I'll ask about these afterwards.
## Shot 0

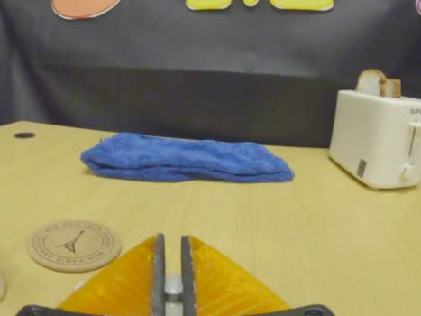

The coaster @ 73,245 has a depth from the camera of 247 mm.
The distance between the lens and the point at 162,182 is 448 mm.
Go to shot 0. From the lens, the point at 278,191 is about 440 mm away.
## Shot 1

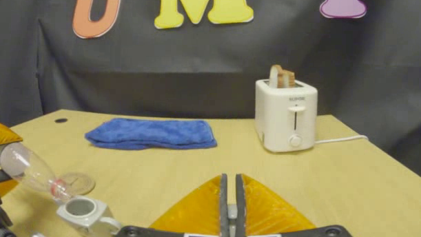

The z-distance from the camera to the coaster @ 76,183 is 365 mm.
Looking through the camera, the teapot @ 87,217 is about 207 mm away.
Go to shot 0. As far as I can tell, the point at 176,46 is 661 mm from the camera.
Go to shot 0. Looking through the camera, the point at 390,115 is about 388 mm away.
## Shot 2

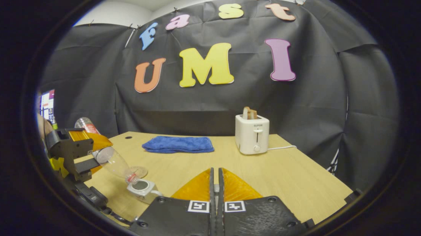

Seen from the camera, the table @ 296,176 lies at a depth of 273 mm.
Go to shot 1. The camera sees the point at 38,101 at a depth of 899 mm.
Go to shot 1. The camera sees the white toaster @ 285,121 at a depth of 466 mm.
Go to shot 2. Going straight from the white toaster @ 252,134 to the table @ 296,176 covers 248 mm.
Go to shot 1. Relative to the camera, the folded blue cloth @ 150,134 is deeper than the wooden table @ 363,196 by 298 mm.
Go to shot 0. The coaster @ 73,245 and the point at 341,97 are 553 mm apart.
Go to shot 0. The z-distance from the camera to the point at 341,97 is 558 mm.
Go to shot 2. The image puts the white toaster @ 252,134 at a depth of 460 mm.
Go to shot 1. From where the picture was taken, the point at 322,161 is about 428 mm away.
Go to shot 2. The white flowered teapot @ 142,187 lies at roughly 207 mm from the camera.
